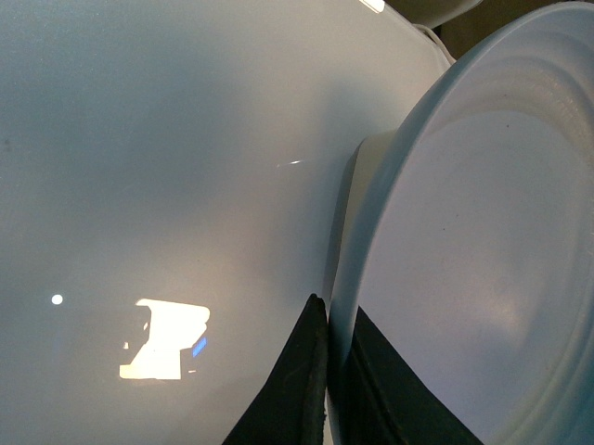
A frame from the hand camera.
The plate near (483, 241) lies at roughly 142 millimeters from the camera.
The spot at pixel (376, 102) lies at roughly 509 millimeters from the camera.
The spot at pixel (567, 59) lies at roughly 133 millimeters from the camera.
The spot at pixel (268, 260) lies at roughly 416 millimeters from the camera.
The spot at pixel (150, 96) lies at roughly 351 millimeters from the camera.
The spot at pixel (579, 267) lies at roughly 183 millimeters from the camera.
